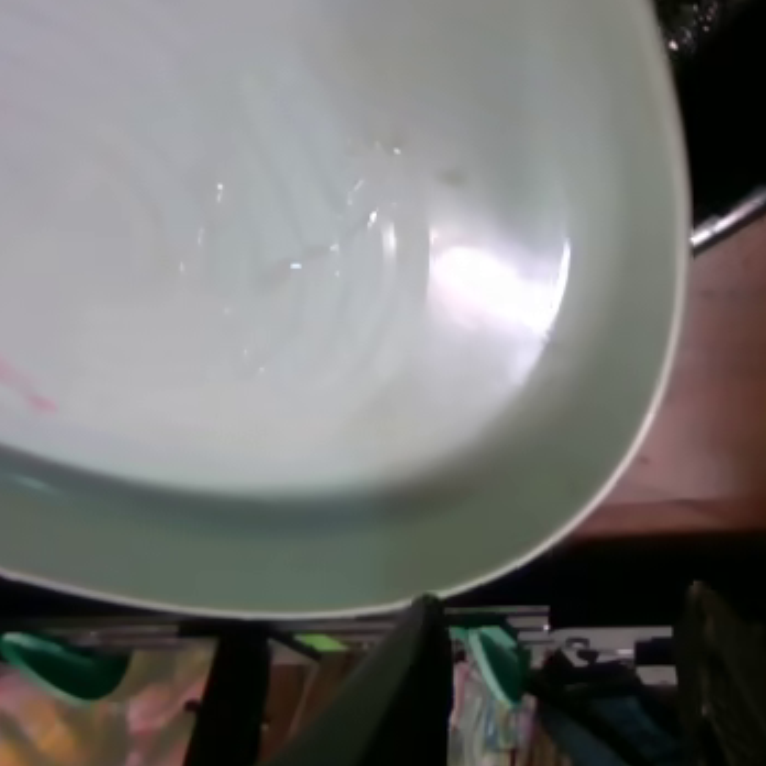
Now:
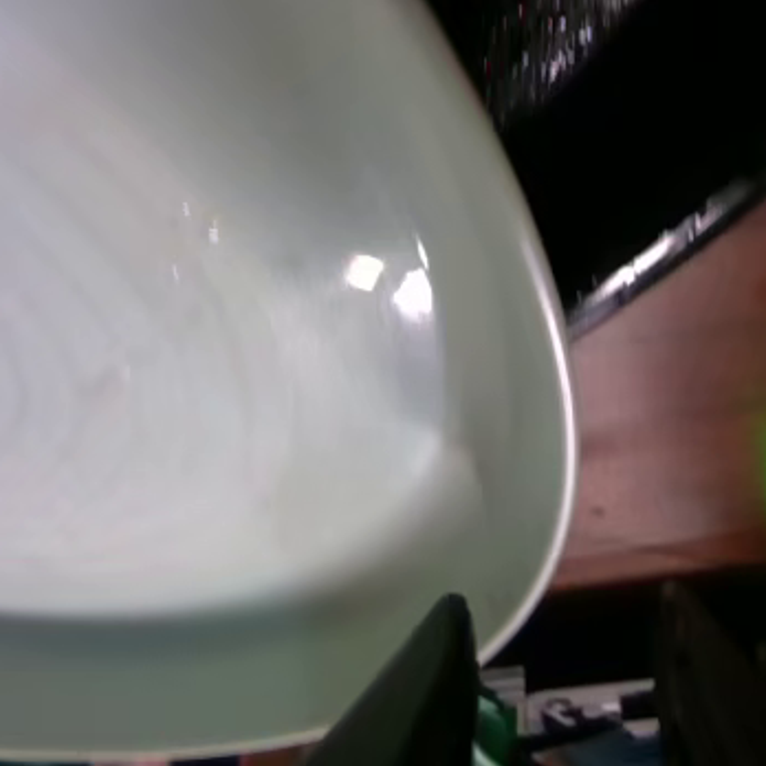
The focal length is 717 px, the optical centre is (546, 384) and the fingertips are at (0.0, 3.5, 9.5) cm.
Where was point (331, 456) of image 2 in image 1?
[441, 363]
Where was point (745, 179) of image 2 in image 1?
out of view
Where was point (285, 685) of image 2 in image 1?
[348, 572]
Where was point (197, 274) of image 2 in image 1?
[376, 183]
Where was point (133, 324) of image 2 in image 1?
[313, 222]
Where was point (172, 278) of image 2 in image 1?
[354, 185]
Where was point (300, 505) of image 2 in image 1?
[404, 406]
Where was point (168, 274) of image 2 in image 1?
[350, 181]
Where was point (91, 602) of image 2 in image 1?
[204, 481]
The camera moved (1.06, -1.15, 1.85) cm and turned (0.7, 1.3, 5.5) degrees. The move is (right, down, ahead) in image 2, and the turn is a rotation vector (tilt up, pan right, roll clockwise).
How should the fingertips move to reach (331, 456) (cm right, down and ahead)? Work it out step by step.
Same point in image 1: (441, 363)
Lens distortion: small
Corrected for the turn = (441, 363) rotated by (-0.7, -1.3, -5.5) degrees = (423, 383)
Disparity in x = 423 − 331 = 92 px
Pixels from centre = 423 − 546 = -123 px
Depth = (focal length × move right − pixels from centre × move ahead) / disparity = (717 × 1.06 − (-123) × 1.85) / 92 = (760.02 − (-227.55)) / 92 = 987.57 / 92 = 10.7 cm
Right of the camera = (x − centre x) × depth / focal length = (331 − 546) × 10.7 / 717 = -3.2 cm
Down from the camera = (y − centre y) × depth / focal length = (456 − 384) × 10.7 / 717 = 1.1 cm
From the fingertips = (right, down, depth) − fingertips = (-3.2, 1.1, 10.7) − (0.0, 3.5, 9.5) = (-3.2, -2.4, 1.2) cm
Between the fingers? no
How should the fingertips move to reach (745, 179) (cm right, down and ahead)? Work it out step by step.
Same point in image 1: out of view, so can't triangulate
Depth ≈ 8.0 cm
Right of the camera = (x − centre x) × depth / focal length = (745 − 546) × 8.0 / 717 = 2.2 cm
Down from the camera = (y − centre y) × depth / focal length = (179 − 384) × 8.0 / 717 = -2.3 cm
From the fingertips = (right, down, depth) − fingertips = (2.2, -2.3, 8.0) − (0.0, 3.5, 9.5) = (2.2, -5.8, -1.5) cm
Between the fingers? no
